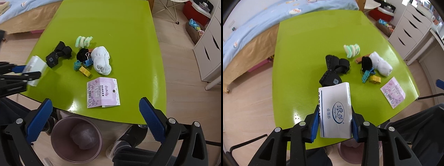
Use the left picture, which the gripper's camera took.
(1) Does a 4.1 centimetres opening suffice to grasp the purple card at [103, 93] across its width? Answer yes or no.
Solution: No
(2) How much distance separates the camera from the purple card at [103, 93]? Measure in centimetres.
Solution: About 21.2 centimetres from the camera.
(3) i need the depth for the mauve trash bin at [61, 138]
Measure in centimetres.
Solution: Roughly 39.9 centimetres.
